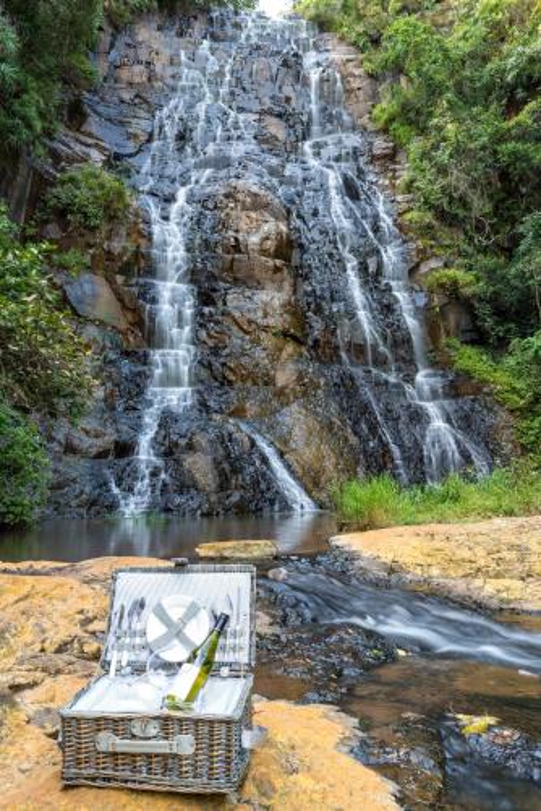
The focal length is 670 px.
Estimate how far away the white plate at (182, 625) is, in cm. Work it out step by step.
Edge pixels: (178, 594), (178, 663)
Actual size ~ 31.4 cm
Apparent size = 663 - 594 = 69 px
Depth = focal length * actual size / apparent size = 670 * 31.4 / 69 = 304.9 cm
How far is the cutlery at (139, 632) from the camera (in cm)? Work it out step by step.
Edge pixels: (138, 597), (137, 668)
Actual size ~ 33.5 cm
Apparent size = sqrt((138 - 137)**2 + (668 - 597)**2) = 71 px
Depth = focal length * actual size / apparent size = 670 * 33.5 / 71 = 316.1 cm
